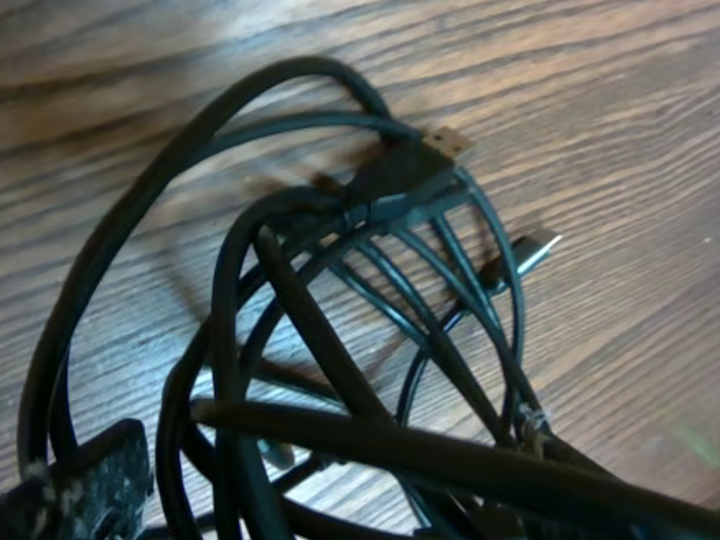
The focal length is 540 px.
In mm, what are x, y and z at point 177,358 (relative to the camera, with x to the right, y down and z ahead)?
(-55, 27, 160)

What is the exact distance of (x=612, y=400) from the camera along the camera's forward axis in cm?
25.8

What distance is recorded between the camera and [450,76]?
0.510ft

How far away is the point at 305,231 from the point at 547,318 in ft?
0.382

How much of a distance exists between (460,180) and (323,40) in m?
0.059

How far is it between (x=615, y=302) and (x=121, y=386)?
193mm

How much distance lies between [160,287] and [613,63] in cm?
15.9

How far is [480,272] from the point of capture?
0.192 m

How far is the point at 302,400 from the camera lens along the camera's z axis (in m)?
0.188

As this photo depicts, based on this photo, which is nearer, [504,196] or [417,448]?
[417,448]

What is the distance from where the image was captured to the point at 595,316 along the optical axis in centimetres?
22.7

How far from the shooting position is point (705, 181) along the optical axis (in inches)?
8.57

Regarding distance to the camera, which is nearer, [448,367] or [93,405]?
[93,405]

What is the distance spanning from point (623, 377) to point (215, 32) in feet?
0.753

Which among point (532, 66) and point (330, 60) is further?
point (532, 66)

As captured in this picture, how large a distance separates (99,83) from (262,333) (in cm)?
7.8

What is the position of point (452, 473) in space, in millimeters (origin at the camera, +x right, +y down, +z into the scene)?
(11, 25, 67)

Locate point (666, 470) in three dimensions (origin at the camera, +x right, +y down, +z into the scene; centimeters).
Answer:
(17.3, 11.3, 30.9)

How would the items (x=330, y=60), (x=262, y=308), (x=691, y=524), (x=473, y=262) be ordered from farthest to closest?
(x=473, y=262), (x=262, y=308), (x=330, y=60), (x=691, y=524)

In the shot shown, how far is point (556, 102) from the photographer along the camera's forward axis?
17.4 cm

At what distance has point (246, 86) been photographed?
0.133 metres

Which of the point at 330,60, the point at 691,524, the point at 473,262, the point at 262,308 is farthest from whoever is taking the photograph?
the point at 473,262

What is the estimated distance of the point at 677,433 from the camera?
0.296 meters
